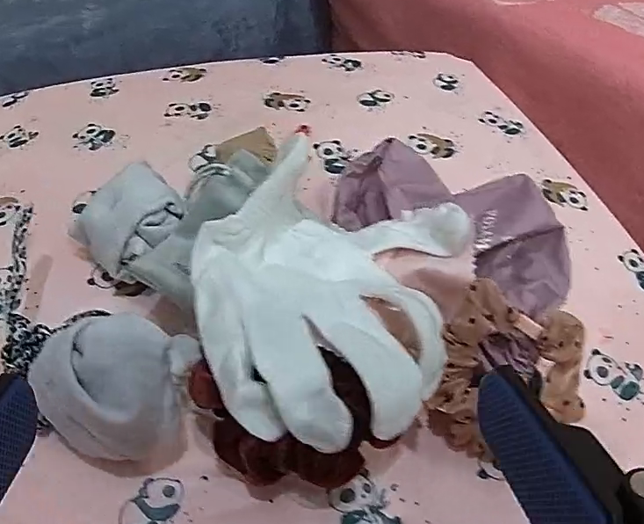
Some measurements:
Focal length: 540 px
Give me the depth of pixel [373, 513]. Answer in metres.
0.202 m
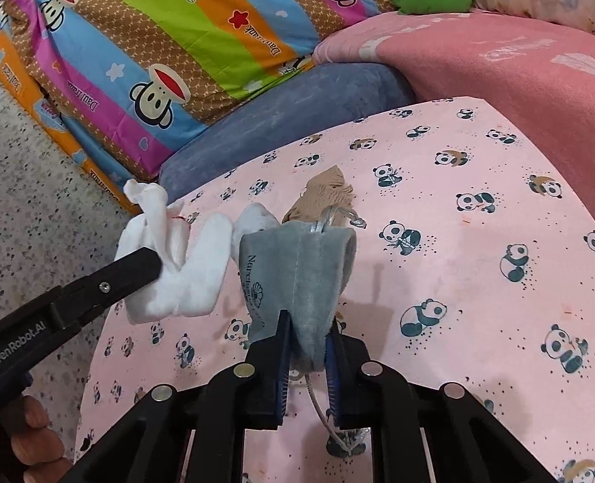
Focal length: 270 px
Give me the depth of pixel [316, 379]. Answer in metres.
0.161 m
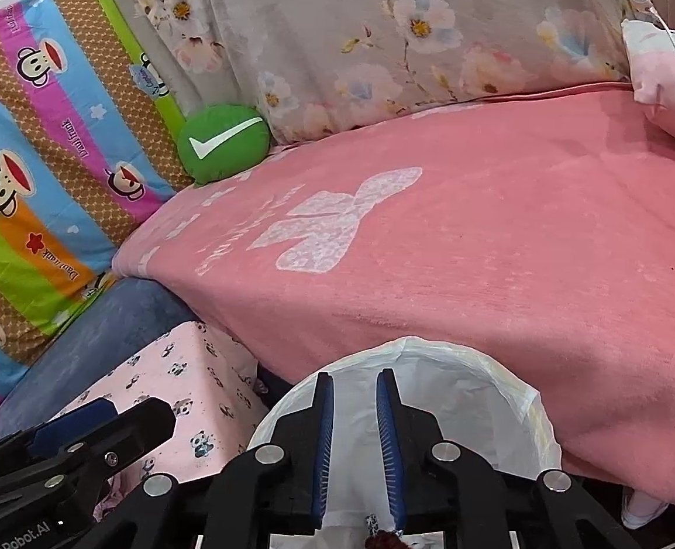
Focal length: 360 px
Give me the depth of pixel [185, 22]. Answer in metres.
0.947 m
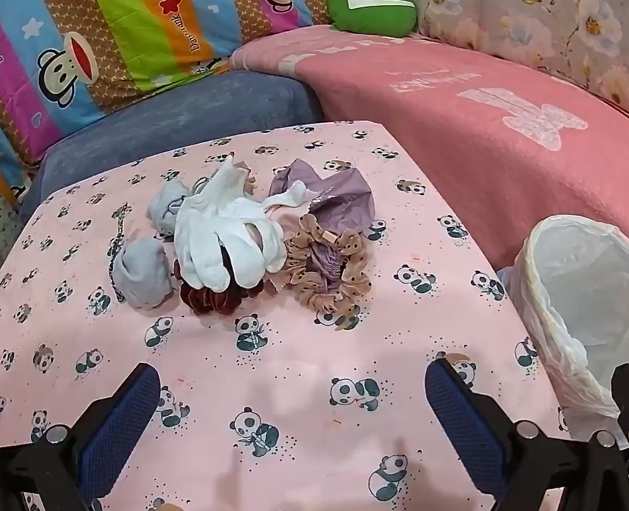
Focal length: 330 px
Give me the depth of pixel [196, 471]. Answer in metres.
0.171 m
